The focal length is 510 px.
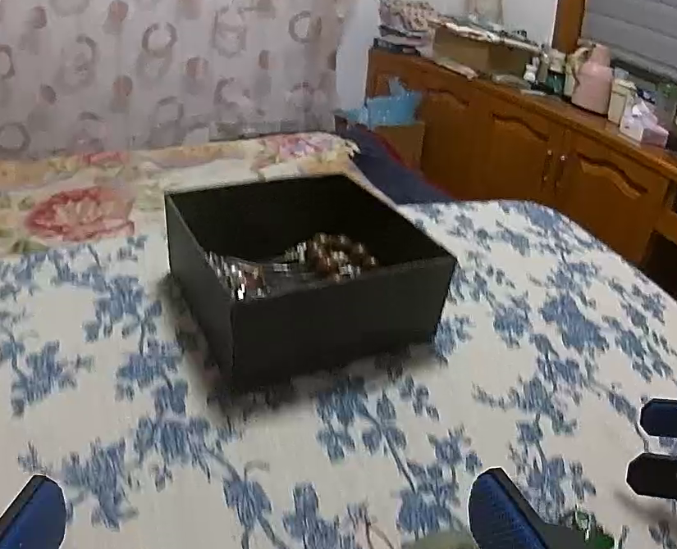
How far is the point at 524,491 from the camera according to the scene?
21.0 cm

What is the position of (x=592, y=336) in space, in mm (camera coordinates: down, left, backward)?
(39, -182, -327)

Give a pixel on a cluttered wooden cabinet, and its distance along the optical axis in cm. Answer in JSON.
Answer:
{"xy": [557, 147], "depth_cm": 146.3}

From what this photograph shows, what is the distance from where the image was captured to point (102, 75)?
5.699ft

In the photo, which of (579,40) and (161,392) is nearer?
(161,392)

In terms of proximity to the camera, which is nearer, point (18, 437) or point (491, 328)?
point (18, 437)

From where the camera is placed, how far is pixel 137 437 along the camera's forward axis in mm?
206

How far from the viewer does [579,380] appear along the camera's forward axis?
0.284 metres

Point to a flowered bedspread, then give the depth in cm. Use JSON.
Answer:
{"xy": [40, 205], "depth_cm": 102.2}

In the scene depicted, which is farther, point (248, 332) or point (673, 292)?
point (673, 292)

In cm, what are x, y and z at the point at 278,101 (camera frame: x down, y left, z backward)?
(-77.3, 24.6, -213.8)

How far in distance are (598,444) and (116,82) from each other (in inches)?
80.10

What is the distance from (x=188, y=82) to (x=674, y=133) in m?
1.845

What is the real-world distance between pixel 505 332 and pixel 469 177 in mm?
1612

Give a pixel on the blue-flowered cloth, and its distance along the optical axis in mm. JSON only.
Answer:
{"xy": [122, 434], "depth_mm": 206}

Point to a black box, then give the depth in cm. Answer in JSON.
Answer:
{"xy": [311, 303], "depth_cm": 23.0}

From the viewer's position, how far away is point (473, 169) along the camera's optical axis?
1798 millimetres

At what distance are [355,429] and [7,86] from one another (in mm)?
1998

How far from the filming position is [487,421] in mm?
246

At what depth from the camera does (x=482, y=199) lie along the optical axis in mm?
1788

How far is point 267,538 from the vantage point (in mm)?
175
